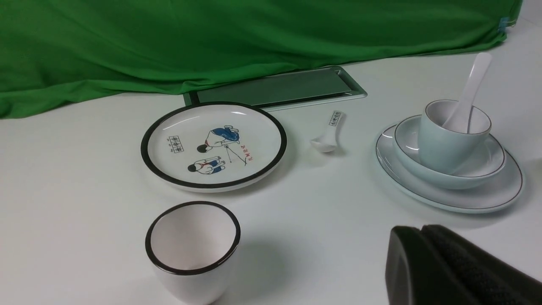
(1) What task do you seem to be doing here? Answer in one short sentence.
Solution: I seem to be arranging or stacking dishes.
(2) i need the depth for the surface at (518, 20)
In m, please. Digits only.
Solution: 0.955
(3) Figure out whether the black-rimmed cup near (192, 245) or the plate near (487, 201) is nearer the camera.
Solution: black-rimmed cup
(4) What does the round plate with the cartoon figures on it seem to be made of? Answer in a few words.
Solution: Ceramic or a similar glossy material
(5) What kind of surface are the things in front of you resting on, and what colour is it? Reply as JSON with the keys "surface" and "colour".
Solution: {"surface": "tabletop", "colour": "white"}
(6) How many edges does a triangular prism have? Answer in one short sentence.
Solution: A triangular prism has nine edges.
